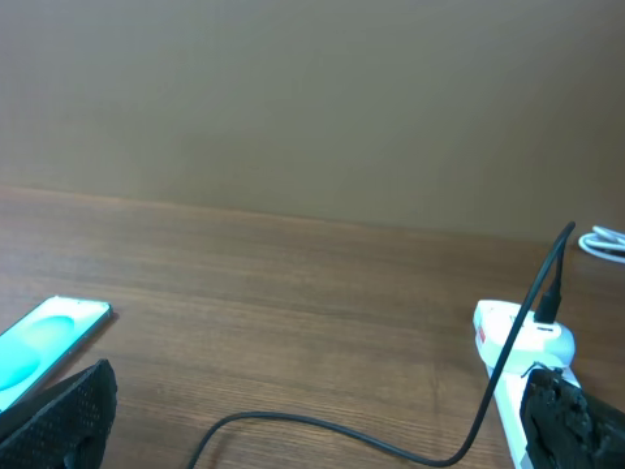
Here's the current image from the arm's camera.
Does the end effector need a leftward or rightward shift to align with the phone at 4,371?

Left.

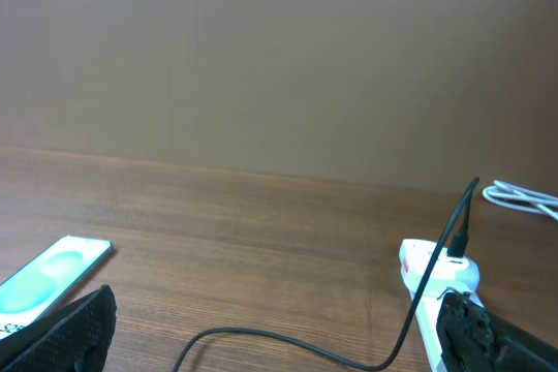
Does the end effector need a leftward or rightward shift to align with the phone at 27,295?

Left.

